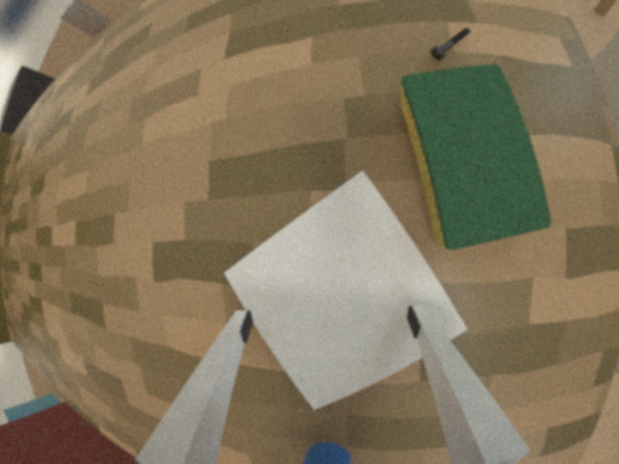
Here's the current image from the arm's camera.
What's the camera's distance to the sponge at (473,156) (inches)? Close to 4.0 in.
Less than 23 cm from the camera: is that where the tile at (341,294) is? Yes
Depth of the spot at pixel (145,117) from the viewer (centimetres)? Its depth is about 20.5 cm.
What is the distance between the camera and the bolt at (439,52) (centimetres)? I'd estimate 12.6 cm.
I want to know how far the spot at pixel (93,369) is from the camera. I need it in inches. Its depth is about 9.1 in.
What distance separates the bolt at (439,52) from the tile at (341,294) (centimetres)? roughly 15.3 cm
